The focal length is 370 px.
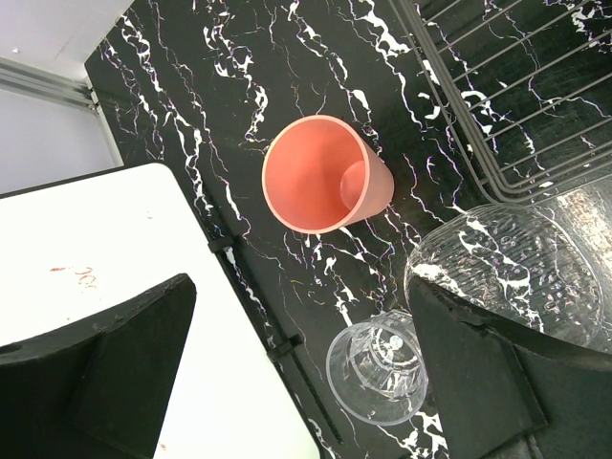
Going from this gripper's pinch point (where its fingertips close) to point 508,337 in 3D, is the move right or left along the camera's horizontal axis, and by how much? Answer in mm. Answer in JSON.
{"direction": "right", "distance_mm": 48}

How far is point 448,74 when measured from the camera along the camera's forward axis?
0.34m

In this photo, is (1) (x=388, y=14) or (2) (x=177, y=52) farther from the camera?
(2) (x=177, y=52)

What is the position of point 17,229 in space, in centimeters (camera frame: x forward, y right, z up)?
(37.7, -29.6, 0.3)

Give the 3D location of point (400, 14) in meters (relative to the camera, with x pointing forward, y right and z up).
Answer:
(0.367, 0.092, 0.217)

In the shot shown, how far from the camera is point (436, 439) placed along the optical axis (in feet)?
1.20

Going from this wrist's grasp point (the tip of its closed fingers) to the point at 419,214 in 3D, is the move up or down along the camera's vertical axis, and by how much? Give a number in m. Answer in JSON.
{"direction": "up", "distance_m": 0.037}

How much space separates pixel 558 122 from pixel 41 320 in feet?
1.64

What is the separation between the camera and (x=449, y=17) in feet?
1.14

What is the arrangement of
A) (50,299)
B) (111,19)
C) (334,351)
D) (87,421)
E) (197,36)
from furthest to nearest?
(111,19), (197,36), (50,299), (334,351), (87,421)

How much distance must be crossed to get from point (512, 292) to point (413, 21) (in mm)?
271

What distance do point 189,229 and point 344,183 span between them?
0.20 metres

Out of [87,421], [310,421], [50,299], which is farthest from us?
[310,421]

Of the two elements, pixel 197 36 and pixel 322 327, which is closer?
pixel 322 327

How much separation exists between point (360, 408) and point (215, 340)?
17.5 centimetres

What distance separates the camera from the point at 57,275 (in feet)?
1.23

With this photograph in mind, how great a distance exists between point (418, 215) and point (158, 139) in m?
0.38

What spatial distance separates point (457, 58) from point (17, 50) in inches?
23.10

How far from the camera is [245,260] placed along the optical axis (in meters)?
0.46

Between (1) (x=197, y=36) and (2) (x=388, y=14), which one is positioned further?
(1) (x=197, y=36)

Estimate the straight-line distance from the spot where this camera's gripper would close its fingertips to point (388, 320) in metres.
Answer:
0.23

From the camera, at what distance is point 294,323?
0.43 meters

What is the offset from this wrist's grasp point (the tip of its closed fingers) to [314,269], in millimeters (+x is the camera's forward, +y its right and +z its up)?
(269, 9, -21)

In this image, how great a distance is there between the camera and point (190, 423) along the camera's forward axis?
361 mm

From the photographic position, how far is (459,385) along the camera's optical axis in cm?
10.1

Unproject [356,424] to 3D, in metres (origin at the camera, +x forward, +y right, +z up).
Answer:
(0.402, 0.053, -0.208)

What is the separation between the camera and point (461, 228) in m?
0.35
